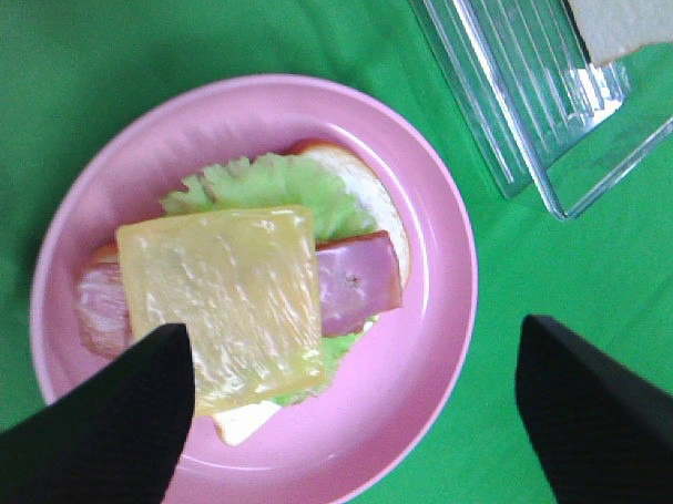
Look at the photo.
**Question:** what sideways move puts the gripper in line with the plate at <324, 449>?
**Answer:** 1.3 centimeters left

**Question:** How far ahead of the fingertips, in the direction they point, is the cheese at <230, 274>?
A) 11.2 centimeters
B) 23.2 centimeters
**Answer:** A

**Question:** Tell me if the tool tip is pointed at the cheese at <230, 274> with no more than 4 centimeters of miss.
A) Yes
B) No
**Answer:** B

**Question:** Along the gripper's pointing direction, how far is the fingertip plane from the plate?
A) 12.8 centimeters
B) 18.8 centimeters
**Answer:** A

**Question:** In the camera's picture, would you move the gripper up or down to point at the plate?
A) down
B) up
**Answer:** A

